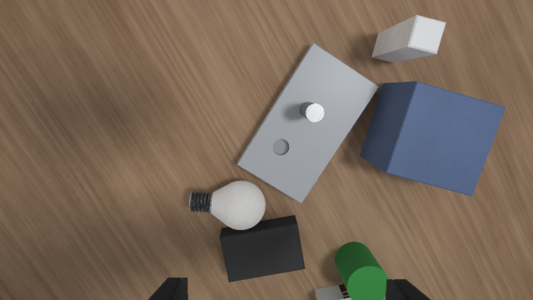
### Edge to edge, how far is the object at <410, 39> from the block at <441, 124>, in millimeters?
14 mm.

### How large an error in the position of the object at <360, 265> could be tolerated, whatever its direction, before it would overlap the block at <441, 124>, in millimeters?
59 mm.

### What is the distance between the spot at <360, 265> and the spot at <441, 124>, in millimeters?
96 mm.

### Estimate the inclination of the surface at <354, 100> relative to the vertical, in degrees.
90 degrees.

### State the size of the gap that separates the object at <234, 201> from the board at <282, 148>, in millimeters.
5 mm.

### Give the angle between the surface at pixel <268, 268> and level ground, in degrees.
0 degrees.

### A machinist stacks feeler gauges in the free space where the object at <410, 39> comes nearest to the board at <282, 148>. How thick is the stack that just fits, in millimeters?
15 mm.

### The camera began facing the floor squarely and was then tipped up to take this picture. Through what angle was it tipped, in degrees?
10 degrees.

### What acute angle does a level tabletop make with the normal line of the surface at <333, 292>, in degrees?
0 degrees.

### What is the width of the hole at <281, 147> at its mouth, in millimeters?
11 mm.

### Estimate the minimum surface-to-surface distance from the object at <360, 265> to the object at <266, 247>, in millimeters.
23 mm.

